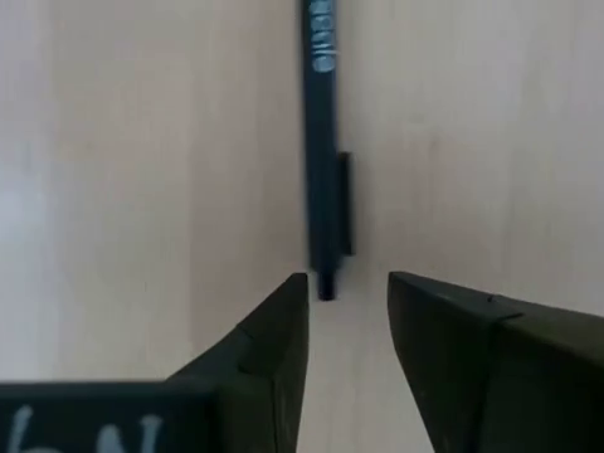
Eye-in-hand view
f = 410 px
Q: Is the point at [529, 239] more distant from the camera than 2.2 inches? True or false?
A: true
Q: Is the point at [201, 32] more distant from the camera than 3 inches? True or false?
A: true
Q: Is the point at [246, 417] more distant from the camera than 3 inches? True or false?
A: false
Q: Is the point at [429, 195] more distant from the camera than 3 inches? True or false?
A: true
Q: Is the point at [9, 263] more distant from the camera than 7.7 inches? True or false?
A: false
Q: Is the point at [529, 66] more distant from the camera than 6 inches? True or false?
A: false
